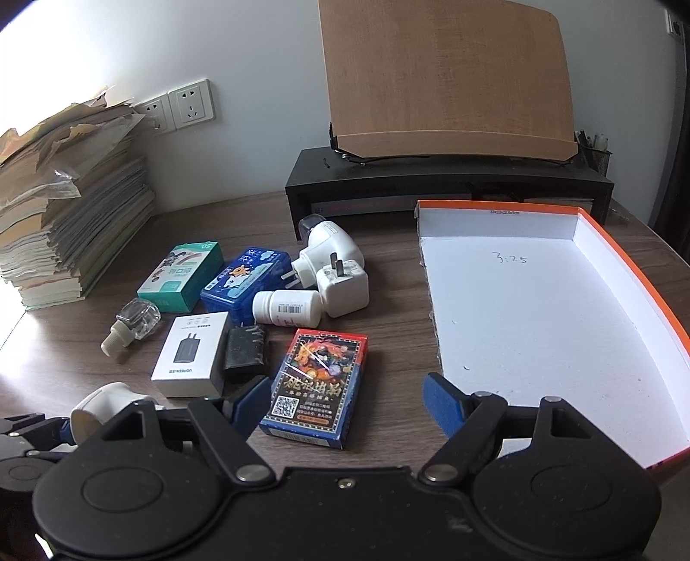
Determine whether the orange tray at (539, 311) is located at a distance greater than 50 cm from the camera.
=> no
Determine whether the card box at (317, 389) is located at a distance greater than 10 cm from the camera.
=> yes
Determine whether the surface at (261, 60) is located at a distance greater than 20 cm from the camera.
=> yes
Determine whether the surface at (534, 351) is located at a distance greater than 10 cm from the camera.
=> yes
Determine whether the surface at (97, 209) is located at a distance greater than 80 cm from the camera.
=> no
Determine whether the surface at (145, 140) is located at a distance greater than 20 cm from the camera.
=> yes
